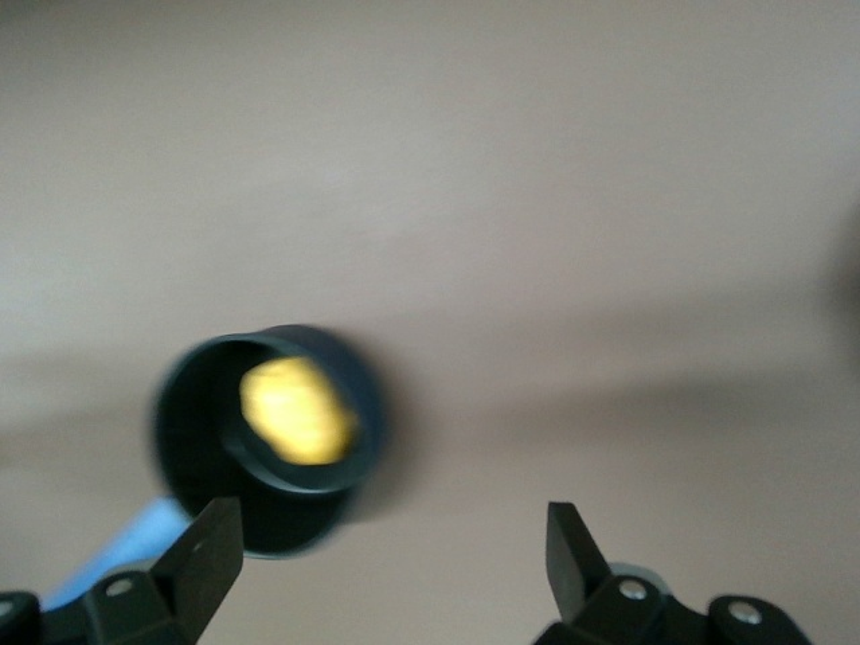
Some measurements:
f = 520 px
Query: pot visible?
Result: Yes
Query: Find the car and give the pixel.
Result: Car not found
